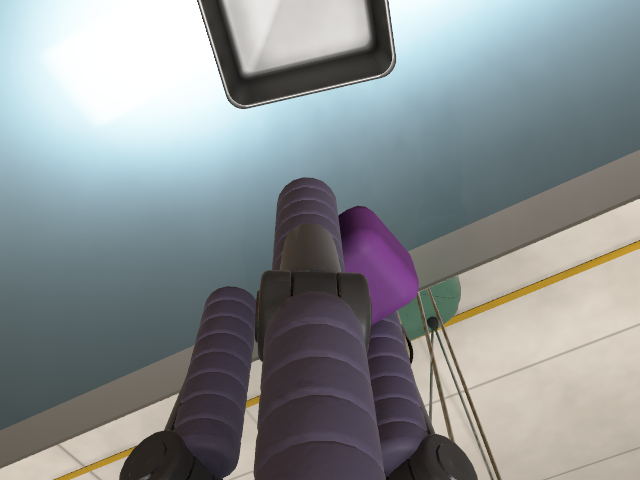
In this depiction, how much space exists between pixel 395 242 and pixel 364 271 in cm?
1.3

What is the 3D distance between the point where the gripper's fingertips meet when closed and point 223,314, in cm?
1.9

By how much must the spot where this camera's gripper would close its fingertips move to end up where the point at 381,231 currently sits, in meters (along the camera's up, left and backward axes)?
(0.017, -0.018, 0.009)

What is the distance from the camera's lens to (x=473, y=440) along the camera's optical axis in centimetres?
188.1

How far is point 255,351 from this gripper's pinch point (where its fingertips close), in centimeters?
40.5

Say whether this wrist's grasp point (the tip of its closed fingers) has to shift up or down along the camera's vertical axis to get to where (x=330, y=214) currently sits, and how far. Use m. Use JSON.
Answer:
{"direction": "up", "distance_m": 0.021}

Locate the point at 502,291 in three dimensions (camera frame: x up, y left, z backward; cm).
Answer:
(-14.6, -51.7, -154.8)

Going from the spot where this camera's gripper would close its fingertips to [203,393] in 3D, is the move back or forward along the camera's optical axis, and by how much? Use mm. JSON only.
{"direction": "back", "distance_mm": 19}

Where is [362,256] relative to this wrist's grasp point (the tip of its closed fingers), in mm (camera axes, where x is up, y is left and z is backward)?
(12, -13, 14)

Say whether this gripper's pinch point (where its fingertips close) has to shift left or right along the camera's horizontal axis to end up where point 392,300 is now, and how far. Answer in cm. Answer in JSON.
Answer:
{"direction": "right", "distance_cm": 2.0}

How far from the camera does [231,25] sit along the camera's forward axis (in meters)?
0.34

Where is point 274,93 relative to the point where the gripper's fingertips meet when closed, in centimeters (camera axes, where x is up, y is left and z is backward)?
(10.2, 2.3, -19.5)

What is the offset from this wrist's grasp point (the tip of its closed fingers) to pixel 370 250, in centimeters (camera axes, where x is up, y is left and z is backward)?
(1.3, -1.5, 1.4)

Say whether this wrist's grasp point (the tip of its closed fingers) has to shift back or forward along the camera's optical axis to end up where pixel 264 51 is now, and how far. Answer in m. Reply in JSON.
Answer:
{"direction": "forward", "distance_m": 0.224}

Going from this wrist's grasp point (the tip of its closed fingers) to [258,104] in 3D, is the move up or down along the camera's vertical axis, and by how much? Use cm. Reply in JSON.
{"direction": "up", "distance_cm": 9.4}

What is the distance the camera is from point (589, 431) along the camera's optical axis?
6.211 ft

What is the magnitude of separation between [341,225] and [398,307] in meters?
0.02

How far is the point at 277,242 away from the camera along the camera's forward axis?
107 mm

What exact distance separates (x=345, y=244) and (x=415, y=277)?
1.9 cm

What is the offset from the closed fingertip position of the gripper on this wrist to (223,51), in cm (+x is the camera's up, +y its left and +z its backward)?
(12.6, 5.3, -19.2)
